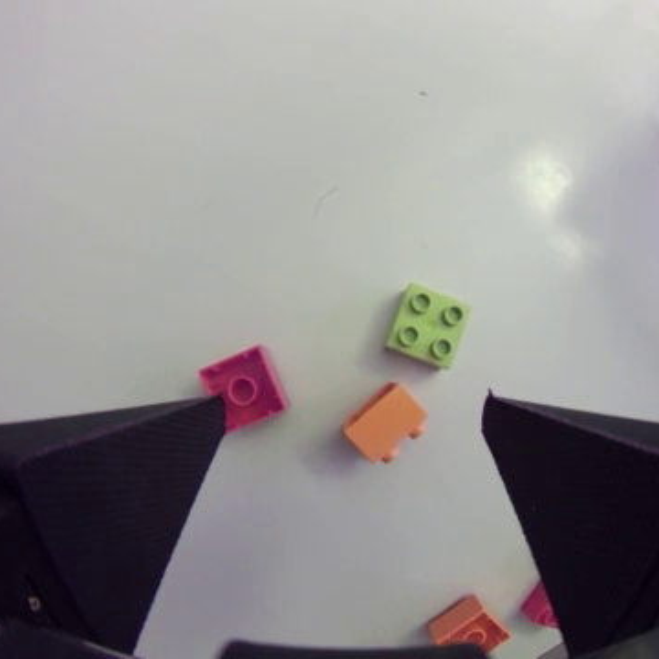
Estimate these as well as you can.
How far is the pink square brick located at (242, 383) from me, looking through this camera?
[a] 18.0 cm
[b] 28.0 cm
[a] 18.0 cm
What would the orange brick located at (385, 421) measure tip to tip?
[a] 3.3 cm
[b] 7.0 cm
[a] 3.3 cm
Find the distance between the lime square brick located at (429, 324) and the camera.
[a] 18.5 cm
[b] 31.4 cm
[a] 18.5 cm
